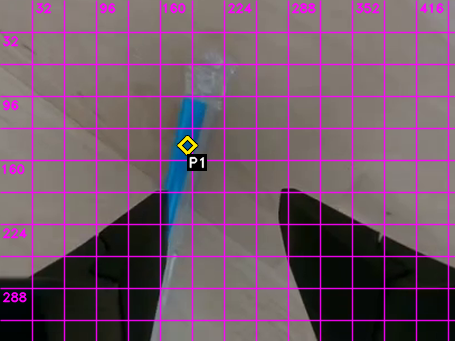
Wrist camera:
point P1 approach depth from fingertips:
0.4 inches
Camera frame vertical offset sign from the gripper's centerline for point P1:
up
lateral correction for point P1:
left
